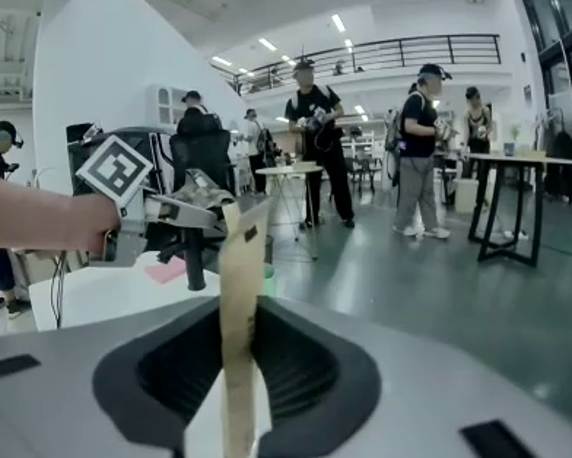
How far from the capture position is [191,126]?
1507mm

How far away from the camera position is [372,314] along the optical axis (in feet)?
3.677

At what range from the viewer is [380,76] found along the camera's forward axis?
4.444 meters

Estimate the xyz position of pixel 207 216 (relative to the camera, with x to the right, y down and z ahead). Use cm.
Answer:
(-11.6, -1.6, 31.5)

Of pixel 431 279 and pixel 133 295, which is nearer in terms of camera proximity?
pixel 133 295

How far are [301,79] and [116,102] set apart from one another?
2.252 metres

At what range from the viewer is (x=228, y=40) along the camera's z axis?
17.818ft

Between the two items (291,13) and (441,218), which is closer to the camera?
(441,218)

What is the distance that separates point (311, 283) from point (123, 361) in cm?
138.6

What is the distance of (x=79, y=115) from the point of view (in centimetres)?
152.2

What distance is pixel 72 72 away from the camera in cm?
128.7

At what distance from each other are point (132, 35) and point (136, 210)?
347.8 cm

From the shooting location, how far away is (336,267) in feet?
5.183

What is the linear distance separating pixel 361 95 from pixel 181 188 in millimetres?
5533

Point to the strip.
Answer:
(238, 309)

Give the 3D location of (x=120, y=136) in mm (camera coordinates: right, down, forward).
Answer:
(-1145, -619, 1166)

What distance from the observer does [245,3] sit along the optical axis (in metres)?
4.177

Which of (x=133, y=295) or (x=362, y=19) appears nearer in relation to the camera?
(x=133, y=295)
